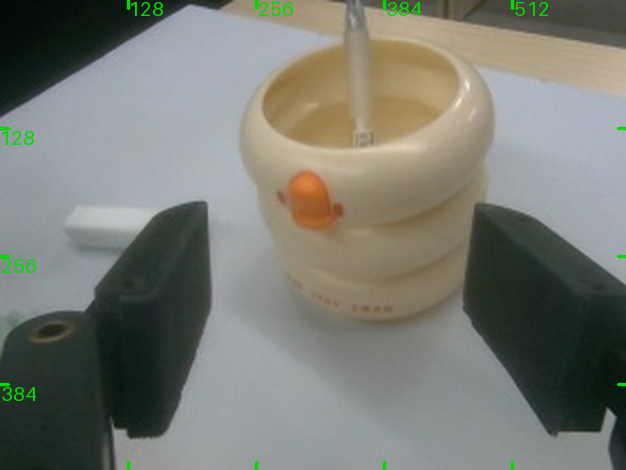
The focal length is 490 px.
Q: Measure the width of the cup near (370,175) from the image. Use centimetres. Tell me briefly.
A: Around 10.1 centimetres across.
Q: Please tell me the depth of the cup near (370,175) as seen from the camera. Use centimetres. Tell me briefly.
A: 16.4 centimetres.
